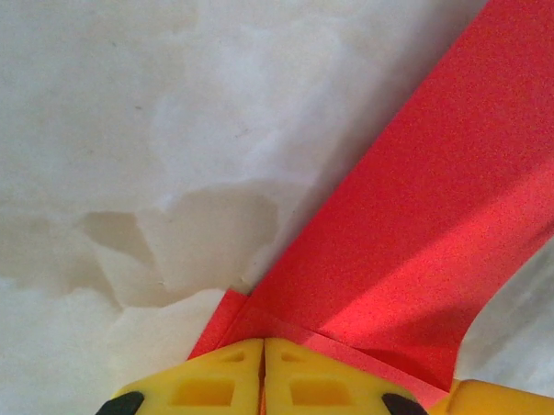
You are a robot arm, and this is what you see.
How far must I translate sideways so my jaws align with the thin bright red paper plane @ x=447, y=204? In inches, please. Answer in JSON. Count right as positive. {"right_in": 2}
